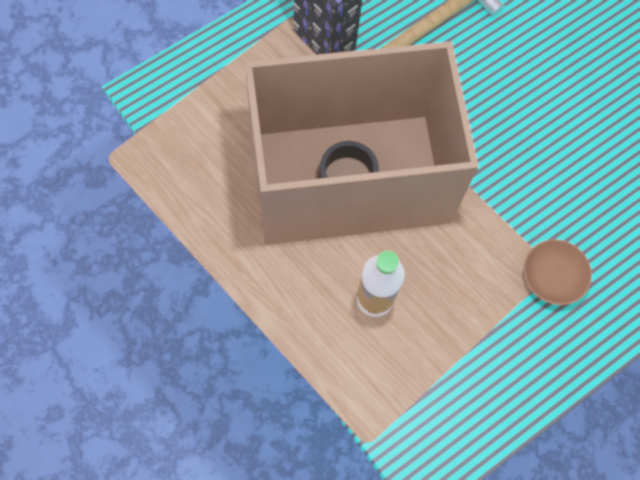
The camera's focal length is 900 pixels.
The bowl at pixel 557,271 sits 1.42 meters from the camera.
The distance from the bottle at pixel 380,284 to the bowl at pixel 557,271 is 0.33 meters.
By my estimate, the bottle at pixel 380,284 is 1.25 meters from the camera.
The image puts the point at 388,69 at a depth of 1.33 meters.
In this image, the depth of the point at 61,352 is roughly 2.13 meters.
